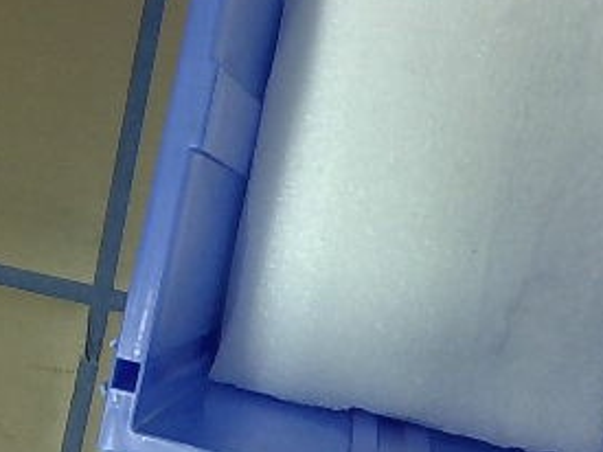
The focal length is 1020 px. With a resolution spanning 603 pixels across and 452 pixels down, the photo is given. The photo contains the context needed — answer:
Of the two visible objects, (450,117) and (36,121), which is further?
(36,121)

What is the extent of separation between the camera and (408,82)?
0.445 meters

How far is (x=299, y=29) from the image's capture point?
0.450 metres

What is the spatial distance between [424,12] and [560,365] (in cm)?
15.9

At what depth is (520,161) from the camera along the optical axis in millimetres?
442

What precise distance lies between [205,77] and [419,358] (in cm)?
16.7

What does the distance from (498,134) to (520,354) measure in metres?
0.092

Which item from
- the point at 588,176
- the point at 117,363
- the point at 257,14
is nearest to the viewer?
the point at 117,363

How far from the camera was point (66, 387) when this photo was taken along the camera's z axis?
485 millimetres

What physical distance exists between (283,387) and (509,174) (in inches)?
5.15

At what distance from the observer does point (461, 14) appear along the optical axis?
445 mm

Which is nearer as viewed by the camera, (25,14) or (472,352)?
(472,352)

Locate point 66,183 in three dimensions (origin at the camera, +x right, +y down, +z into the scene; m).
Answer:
(-0.114, -0.021, 0.487)

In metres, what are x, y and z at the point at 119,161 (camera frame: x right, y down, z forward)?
(-0.087, -0.031, 0.485)

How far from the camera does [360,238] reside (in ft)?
1.458

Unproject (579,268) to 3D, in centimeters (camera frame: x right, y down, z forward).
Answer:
(11.4, 1.8, 43.9)

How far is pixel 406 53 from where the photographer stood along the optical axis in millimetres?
446

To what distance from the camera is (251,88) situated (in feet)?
1.381

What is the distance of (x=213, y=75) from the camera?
0.342 meters

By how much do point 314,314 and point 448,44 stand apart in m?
0.127

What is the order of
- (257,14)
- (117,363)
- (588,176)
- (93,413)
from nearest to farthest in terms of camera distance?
(117,363)
(257,14)
(588,176)
(93,413)

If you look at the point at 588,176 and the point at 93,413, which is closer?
the point at 588,176
